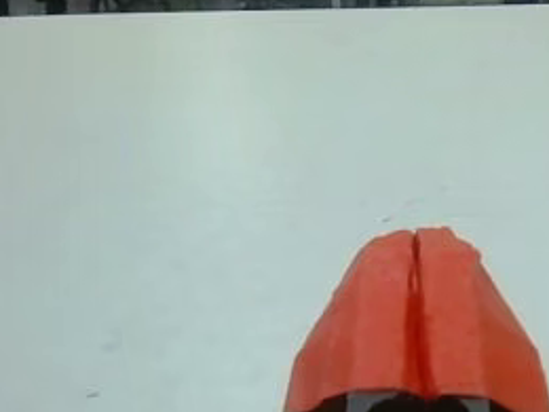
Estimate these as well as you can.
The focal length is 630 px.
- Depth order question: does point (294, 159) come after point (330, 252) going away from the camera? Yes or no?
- yes
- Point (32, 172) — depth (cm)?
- 38.1 centimetres
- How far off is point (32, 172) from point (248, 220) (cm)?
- 14.2 centimetres
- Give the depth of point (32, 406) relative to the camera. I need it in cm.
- 20.6 centimetres
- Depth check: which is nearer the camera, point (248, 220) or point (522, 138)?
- point (248, 220)
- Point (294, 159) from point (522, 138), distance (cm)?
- 13.1 centimetres
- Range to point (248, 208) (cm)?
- 31.2 centimetres
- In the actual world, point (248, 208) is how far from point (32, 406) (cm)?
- 13.7 centimetres
